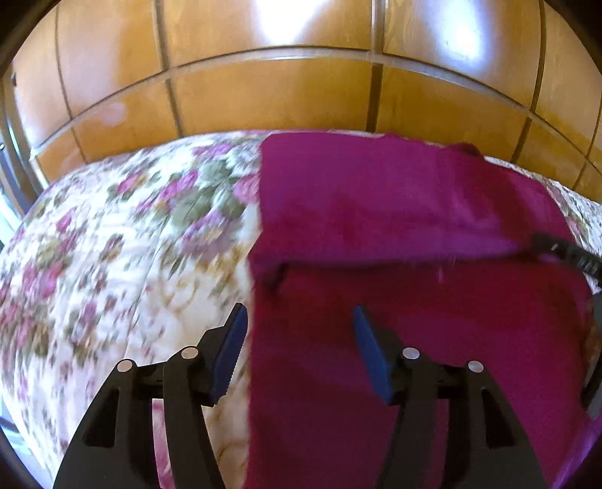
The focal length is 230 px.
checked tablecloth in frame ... No.
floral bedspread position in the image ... x=113, y=245
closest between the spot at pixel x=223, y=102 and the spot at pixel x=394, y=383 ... spot at pixel x=394, y=383
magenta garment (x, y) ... x=395, y=211
